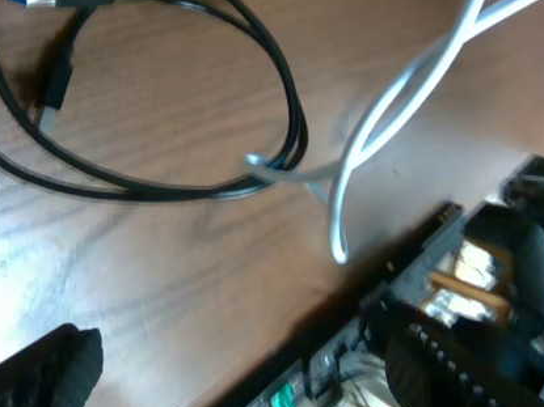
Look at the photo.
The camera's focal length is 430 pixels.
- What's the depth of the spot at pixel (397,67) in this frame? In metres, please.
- The camera is 0.37 metres from the spot at pixel (397,67).
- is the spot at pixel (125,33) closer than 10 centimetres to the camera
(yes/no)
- No
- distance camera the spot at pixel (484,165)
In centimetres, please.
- 61 centimetres from the camera.
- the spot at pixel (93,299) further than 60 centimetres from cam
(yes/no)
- No
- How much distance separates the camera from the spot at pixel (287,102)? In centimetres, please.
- I'd say 29 centimetres.
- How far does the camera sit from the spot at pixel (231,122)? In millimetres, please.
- About 258 millimetres from the camera.
